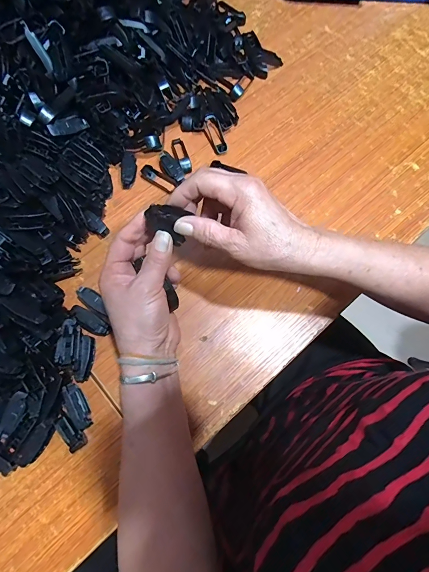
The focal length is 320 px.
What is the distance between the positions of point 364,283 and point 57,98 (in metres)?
0.391

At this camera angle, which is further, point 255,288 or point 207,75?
point 207,75

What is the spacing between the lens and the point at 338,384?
0.360 meters

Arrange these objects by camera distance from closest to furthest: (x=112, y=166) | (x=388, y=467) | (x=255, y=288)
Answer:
(x=388, y=467) < (x=255, y=288) < (x=112, y=166)

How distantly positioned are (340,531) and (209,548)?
12.0 centimetres

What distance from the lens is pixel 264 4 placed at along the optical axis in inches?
20.49

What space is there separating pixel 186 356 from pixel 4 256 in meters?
0.225

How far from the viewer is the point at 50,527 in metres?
0.327

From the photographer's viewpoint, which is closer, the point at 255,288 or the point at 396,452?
the point at 396,452

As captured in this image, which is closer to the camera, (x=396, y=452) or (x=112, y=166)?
(x=396, y=452)

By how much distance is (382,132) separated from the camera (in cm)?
45.4

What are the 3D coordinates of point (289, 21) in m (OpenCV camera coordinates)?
(0.118, -0.419, 0.511)

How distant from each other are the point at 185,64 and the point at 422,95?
1.128ft

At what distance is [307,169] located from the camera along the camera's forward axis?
440 mm

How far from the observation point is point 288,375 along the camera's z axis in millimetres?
478

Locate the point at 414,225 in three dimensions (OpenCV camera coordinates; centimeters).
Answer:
(25.7, -7.8, 41.6)

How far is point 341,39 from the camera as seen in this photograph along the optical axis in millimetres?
501

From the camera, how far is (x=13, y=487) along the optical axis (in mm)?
335

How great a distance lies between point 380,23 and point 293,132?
0.815 ft

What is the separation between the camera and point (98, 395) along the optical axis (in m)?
0.364

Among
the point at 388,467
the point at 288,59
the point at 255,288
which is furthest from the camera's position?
the point at 288,59

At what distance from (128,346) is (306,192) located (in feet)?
1.000

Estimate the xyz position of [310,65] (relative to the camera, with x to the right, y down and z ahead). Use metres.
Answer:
(0.145, -0.335, 0.490)
